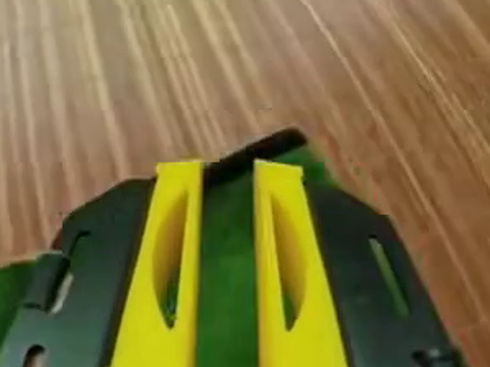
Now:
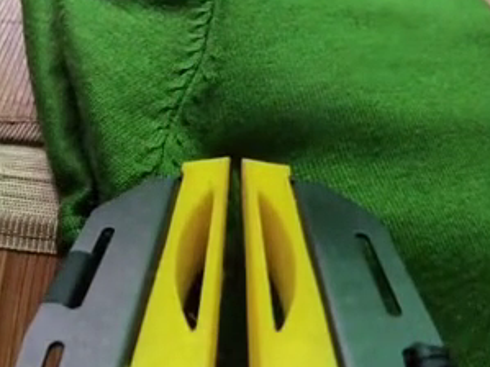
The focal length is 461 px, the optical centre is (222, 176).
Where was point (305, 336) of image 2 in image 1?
moved
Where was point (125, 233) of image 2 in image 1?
moved
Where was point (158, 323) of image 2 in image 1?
moved
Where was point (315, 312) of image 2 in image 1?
moved
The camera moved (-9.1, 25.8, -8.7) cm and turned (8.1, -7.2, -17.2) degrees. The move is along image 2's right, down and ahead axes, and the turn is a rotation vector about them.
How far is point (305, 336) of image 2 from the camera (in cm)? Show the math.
In image 1: it moved, so can't triangulate
Depth ≈ 7.9 cm
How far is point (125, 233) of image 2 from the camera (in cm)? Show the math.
In image 1: it moved, so can't triangulate
Depth ≈ 9.8 cm
